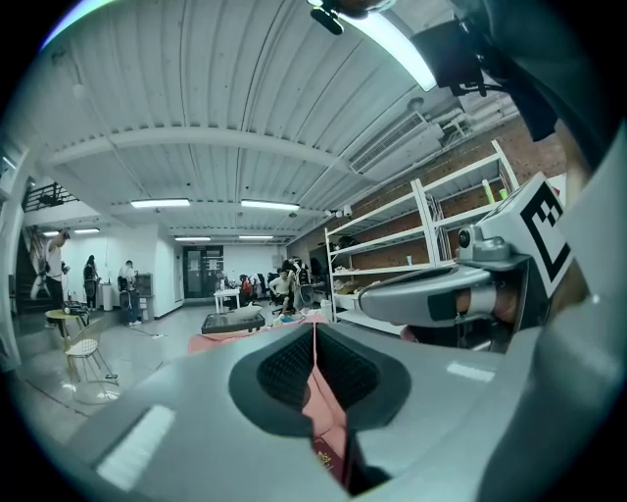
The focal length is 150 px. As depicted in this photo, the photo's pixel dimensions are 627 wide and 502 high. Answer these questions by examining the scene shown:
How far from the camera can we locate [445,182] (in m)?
1.158

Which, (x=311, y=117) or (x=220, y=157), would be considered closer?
(x=311, y=117)

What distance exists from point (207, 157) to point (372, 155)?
2.453m

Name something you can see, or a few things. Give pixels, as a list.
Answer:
- red cover (326, 462)

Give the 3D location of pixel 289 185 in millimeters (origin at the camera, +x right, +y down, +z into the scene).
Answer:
(-484, -1338, 2916)

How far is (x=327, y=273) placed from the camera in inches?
140.77

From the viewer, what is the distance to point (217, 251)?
4874mm

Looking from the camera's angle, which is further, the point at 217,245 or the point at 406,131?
the point at 217,245

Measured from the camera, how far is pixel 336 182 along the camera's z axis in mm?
2938

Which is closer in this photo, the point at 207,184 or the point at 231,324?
the point at 231,324

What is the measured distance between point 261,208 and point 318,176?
182.6 centimetres

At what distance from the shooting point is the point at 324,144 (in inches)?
75.31

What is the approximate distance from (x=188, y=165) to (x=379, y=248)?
3565 mm

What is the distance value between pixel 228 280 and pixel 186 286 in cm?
168.5

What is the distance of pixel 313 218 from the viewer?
4761 millimetres

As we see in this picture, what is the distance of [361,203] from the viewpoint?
3.026 m

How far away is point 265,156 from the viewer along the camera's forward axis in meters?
2.005

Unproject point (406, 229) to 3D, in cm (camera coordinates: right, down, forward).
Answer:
(148.6, -32.2, 212.6)
